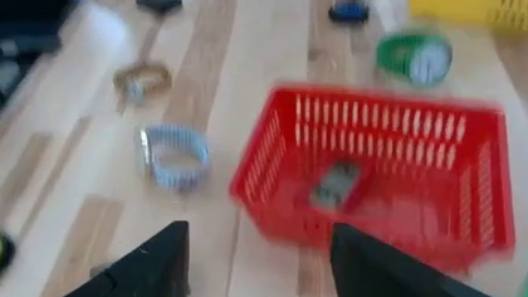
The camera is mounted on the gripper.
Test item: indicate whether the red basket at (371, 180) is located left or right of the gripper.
Right
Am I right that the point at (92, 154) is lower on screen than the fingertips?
No
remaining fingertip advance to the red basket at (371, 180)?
About 18.7 centimetres
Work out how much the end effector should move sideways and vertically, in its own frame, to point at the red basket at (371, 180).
Right: 10.0 centimetres and down: 5.8 centimetres
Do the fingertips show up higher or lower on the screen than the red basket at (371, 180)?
Lower
